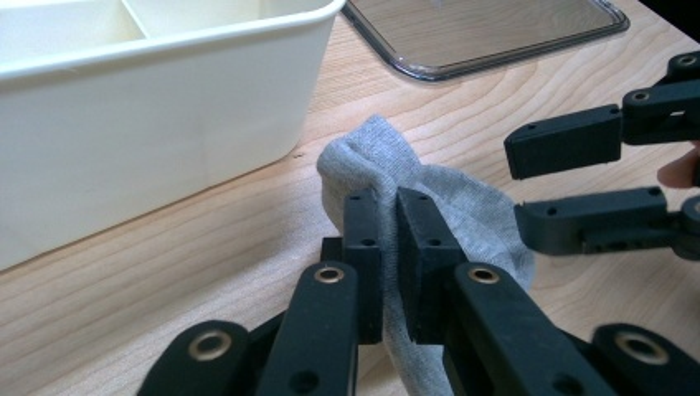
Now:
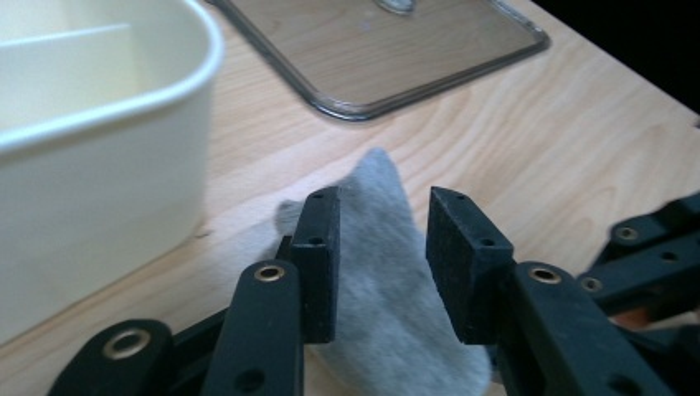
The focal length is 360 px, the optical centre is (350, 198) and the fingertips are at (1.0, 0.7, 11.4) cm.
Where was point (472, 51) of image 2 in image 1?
[544, 29]
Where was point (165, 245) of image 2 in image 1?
[272, 155]
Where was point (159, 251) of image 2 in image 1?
[266, 160]
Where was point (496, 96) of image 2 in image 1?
[563, 71]
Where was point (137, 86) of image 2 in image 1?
[259, 15]
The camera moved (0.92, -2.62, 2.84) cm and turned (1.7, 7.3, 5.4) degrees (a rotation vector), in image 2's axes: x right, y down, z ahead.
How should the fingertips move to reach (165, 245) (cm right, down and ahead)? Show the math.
Match in image 1: (272, 155)
Lens distortion: small
With the camera's turn undone = (272, 155) rotated by (-1.7, -7.3, -5.4) degrees = (219, 174)
Parallax in y = 174 - 245 = -71 px
Pixels from centre = 174 - 198 = -24 px
Depth = (focal length · move down - pixels from centre · move ahead) / parallax = (360 · (-2.62) - (-24) · 2.84) / (-71) = (-943.2 - (-68.16)) / (-71) = -875.04 / (-71) = 12.3 cm
Right of the camera = (x - centre x) · depth / focal length = (165 - 350) · 12.3 / 360 = -6.3 cm
Down from the camera = (y - centre y) · depth / focal length = (245 - 198) · 12.3 / 360 = 1.6 cm
From the fingertips = (right, down, depth) - fingertips = (-6.3, 1.6, 12.3) - (1.0, 0.7, 11.4) = (-7.3, 0.9, 0.9) cm
Between the fingers? no
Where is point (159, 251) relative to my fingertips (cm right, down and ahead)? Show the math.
Match in image 1: (266, 160)
Lens distortion: small
With the camera's turn undone = (266, 160) rotated by (-1.7, -7.3, -5.4) degrees = (213, 180)
Parallax in y = 180 - 251 = -71 px
Pixels from centre = 180 - 198 = -18 px
Depth = (focal length · move down - pixels from centre · move ahead) / parallax = (360 · (-2.62) - (-18) · 2.84) / (-71) = (-943.2 - (-51.12)) / (-71) = -892.08 / (-71) = 12.6 cm
Right of the camera = (x - centre x) · depth / focal length = (159 - 350) · 12.6 / 360 = -6.7 cm
Down from the camera = (y - centre y) · depth / focal length = (251 - 198) · 12.6 / 360 = 1.9 cm
From the fingertips = (right, down, depth) - fingertips = (-6.7, 1.9, 12.6) - (1.0, 0.7, 11.4) = (-7.7, 1.2, 1.2) cm
Between the fingers? no
